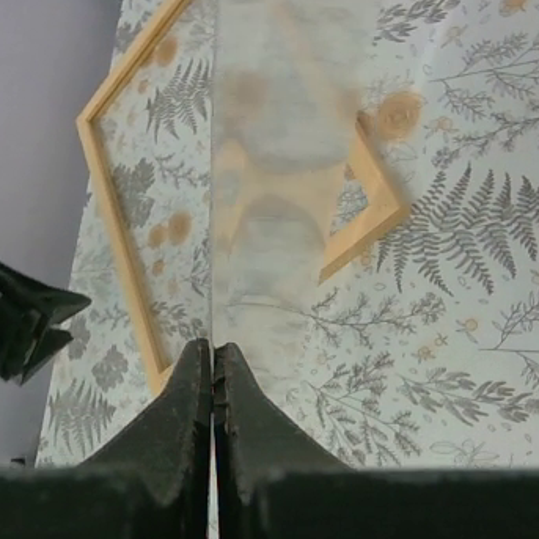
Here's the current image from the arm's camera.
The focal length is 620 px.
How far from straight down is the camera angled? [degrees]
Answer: 42
